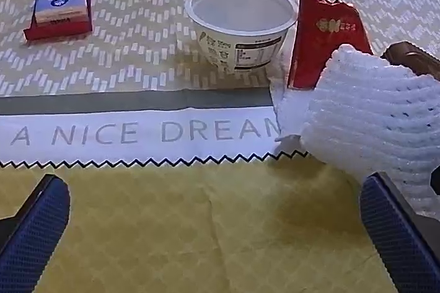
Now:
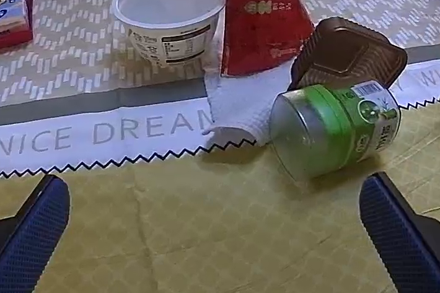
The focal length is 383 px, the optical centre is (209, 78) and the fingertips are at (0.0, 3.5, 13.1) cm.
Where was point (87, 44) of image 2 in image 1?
[150, 43]
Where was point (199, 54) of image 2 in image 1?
[266, 64]
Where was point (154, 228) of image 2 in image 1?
[225, 228]
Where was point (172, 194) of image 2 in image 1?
[242, 197]
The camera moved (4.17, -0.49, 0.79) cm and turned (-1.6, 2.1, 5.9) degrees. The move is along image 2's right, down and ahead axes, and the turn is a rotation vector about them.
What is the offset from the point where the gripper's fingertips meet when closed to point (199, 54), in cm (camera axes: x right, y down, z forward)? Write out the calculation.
In image 1: (266, 64)
Lens distortion: small
Without the rotation = (266, 64) rotated by (1.6, -2.1, -5.9) degrees = (250, 48)
Parallax in x = 250 - 199 = 51 px
Pixels from centre = 250 - 209 = 41 px
Depth = (focal length * move right - pixels from centre * move ahead) / parallax = (383 * 4.17 - 41 * 0.79) / 51 = (1597.11 - 32.39) / 51 = 1564.72 / 51 = 30.7 cm
Right of the camera = (x - centre x) * depth / focal length = (199 - 209) * 30.7 / 383 = -0.8 cm
Down from the camera = (y - centre y) * depth / focal length = (54 - 78) * 30.7 / 383 = -1.9 cm
Offset = (right, down, depth) - fingertips = (-0.8, -1.9, 30.7) - (0.0, 3.5, 13.1) = (-0.8, -5.4, 17.6) cm
If I closed now, would that point be between the fingertips? no
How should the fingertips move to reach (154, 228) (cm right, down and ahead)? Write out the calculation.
In image 1: (225, 228)
Lens distortion: too large to triangulate
Depth ≈ 20.6 cm
Right of the camera ≈ -3.1 cm
Down from the camera ≈ 8.6 cm
Offset = (right, down, depth) - fingertips = (-3.1, 8.6, 20.6) - (0.0, 3.5, 13.1) = (-3.1, 5.1, 7.5) cm
If I closed now, would that point be between the fingertips? no
